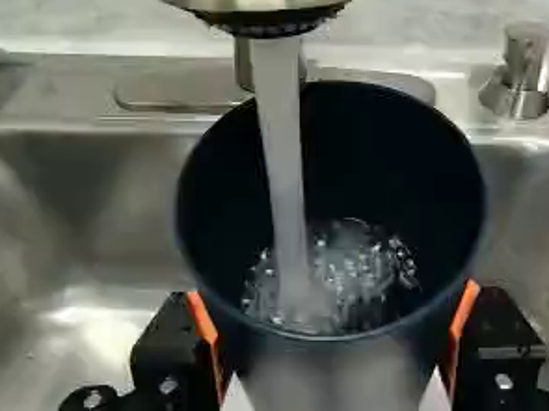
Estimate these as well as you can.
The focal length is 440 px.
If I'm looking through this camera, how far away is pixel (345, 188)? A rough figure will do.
It's roughly 16cm from the lens.
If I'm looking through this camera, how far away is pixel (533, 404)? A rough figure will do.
It's roughly 12cm from the lens.
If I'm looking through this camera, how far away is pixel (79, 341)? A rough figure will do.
It's roughly 47cm from the lens.
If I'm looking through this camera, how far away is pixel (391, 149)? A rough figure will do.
It's roughly 14cm from the lens.
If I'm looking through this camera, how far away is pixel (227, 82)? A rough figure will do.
It's roughly 37cm from the lens.
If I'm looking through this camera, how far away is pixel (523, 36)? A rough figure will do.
It's roughly 30cm from the lens.
